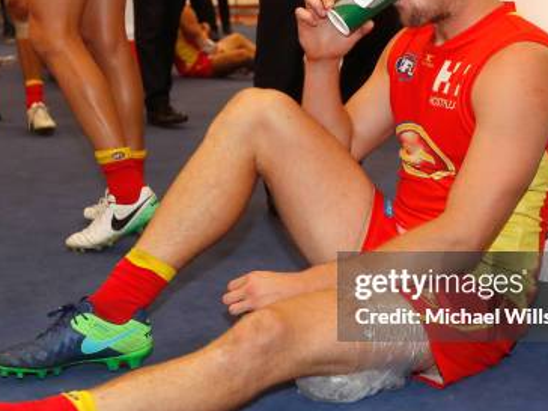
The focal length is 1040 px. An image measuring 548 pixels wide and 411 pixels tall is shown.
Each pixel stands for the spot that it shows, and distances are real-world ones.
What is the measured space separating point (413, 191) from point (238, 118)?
0.37 metres

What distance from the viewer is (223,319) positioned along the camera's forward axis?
89.9 inches

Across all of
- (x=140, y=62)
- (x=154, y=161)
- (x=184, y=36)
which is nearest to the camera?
(x=154, y=161)

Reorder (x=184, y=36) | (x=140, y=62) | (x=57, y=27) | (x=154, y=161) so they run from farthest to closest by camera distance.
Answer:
(x=184, y=36) → (x=140, y=62) → (x=154, y=161) → (x=57, y=27)

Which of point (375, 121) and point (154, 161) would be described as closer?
point (375, 121)

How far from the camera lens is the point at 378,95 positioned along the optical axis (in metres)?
2.19

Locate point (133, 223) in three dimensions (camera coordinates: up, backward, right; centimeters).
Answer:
(-5, -279, -38)

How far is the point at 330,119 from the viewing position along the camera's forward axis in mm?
2142

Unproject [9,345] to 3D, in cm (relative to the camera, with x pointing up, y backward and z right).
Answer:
(-29, -214, -55)

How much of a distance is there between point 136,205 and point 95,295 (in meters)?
0.83

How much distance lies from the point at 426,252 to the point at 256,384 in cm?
35

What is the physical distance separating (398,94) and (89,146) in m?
2.50

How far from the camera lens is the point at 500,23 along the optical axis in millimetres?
1872

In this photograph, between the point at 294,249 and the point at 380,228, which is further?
the point at 294,249

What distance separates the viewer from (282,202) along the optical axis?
78.1 inches

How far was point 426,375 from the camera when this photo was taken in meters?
1.89

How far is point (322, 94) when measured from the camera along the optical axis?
212 cm

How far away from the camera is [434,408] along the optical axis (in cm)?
182

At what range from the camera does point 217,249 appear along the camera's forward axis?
282cm

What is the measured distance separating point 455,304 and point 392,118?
53 centimetres

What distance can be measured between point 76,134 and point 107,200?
1.86 meters

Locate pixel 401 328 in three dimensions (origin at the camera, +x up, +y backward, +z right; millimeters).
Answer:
(-209, -1765, 216)

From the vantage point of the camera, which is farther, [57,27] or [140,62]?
[140,62]
